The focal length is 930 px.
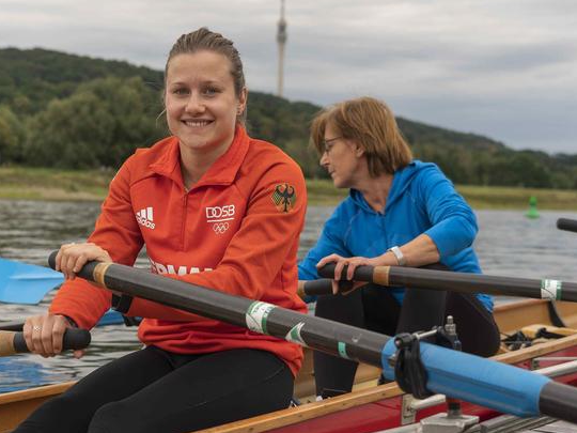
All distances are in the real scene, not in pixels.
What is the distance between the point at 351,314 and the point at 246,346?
1.83 meters

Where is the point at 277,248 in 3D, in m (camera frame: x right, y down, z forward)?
(-0.05, 0.13, 3.73)

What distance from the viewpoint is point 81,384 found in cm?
362

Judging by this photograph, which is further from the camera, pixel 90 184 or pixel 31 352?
pixel 90 184

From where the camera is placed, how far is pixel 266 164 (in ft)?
12.6

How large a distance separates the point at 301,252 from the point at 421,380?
20.3 m

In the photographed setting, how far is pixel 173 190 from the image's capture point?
389cm

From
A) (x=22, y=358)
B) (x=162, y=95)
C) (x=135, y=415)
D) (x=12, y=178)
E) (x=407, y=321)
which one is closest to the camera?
(x=135, y=415)

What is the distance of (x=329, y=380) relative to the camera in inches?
201

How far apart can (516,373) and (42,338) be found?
1.78 m

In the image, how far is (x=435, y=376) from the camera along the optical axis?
2.76m

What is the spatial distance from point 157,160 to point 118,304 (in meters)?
0.66

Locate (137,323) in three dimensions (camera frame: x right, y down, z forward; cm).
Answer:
(-83, 59, 511)

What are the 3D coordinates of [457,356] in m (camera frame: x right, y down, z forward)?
(0.50, 0.41, 2.77)

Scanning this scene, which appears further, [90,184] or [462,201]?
[90,184]

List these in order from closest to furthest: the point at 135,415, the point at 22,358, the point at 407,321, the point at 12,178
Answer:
1. the point at 135,415
2. the point at 407,321
3. the point at 22,358
4. the point at 12,178

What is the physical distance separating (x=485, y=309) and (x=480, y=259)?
19.2m

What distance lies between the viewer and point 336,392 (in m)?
5.09

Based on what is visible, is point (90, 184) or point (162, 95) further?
point (90, 184)

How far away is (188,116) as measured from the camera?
3771 mm

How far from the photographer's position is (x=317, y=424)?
3859 mm

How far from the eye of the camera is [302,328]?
3.21 meters

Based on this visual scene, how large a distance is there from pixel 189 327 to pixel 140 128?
61667 millimetres
